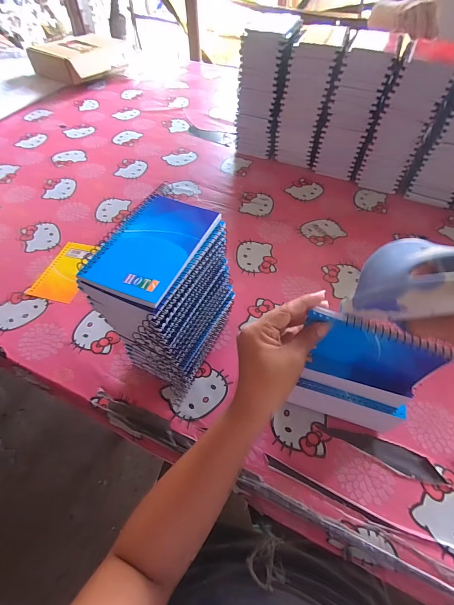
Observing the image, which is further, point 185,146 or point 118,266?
point 185,146

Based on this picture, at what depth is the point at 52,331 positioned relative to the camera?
0.464m

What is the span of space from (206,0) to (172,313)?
6.392 feet

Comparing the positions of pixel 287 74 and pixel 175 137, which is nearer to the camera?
pixel 287 74

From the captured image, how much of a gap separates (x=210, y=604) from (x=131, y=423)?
21.3 cm

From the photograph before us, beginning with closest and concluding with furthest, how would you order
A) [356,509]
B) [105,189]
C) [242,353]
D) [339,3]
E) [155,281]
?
[155,281], [242,353], [356,509], [105,189], [339,3]

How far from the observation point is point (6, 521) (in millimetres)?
1134

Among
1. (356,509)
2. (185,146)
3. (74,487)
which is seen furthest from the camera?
(74,487)

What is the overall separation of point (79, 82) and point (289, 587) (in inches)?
52.51

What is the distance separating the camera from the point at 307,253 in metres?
0.570

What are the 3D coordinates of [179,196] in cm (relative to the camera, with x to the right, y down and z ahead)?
(-10.2, -23.2, 66.8)

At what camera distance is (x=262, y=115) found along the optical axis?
2.300ft

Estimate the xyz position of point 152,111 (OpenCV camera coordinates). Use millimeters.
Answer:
(-225, -577, 924)

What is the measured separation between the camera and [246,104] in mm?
697

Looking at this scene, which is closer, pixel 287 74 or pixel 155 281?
pixel 155 281

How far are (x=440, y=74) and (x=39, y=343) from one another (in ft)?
2.565

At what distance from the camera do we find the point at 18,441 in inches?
45.59

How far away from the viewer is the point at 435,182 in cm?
63.1

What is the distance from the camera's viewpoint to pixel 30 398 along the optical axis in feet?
4.197

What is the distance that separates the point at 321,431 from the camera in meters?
0.383

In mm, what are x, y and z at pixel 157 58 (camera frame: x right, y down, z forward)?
(-414, -1457, 1831)

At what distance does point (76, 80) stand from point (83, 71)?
0.117 ft

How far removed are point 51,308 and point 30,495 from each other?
42.68 inches
